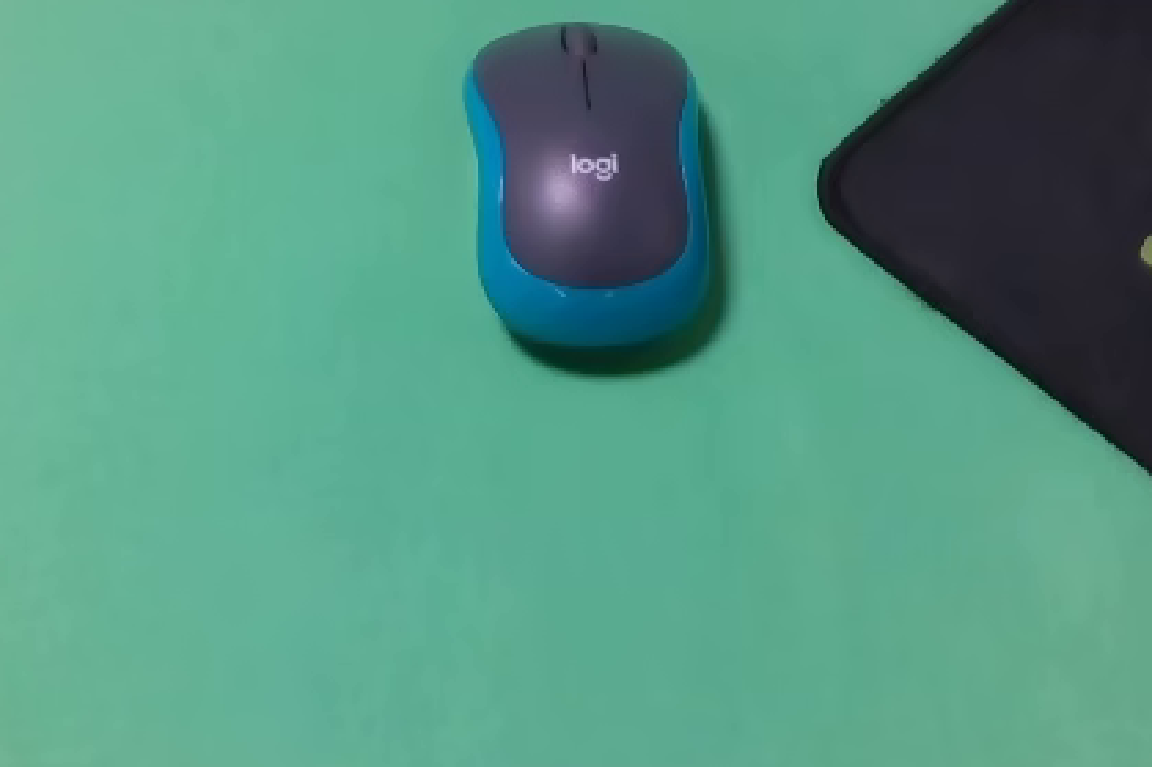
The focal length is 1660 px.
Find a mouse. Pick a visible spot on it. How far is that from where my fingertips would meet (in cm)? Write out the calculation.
Where the fingertips would meet: pixel (569, 712), depth ≈ 12.4 cm
Mouse: pixel (581, 111), depth ≈ 39.3 cm
Ahead = object depth − fingertip depth = 39.3 − 12.4 = 26.9 cm
Right of the fingertips ≈ 1.0 cm
Down from the fingertips ≈ -7.6 cm
Total distance = √(ahead² + right² + down²) = √(26.9² + 1.0² + (-7.6)²) = 28.0 cm
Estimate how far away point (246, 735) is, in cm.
35.2
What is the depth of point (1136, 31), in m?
0.457
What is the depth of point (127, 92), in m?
0.440
